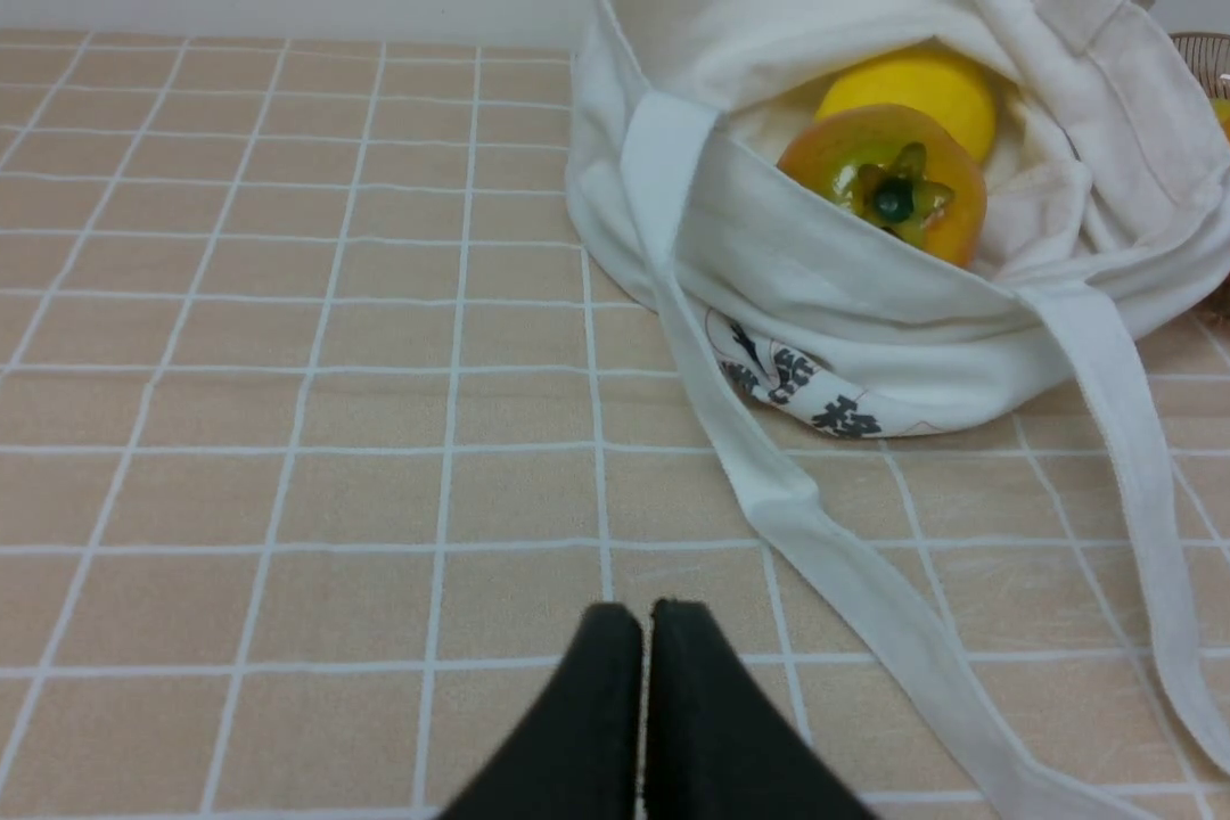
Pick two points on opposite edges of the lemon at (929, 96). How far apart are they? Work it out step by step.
True size ≈ 6.3 cm
Edge pixels: (843, 72), (996, 115)
Apparent size = sqrt((996 - 843)^2 + (115 - 72)^2) = 159 px
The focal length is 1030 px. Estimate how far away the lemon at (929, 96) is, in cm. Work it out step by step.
Distance from the camera = focal length * true size / apparent size = 1030 * 6.3 / 159 = 40.8 cm
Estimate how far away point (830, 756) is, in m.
0.260
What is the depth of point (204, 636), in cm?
27.2
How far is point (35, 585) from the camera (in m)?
0.280
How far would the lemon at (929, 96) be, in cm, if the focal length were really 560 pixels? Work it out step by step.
Distance from the camera = focal length * true size / apparent size = 560 * 6.3 / 159 = 22.2 cm
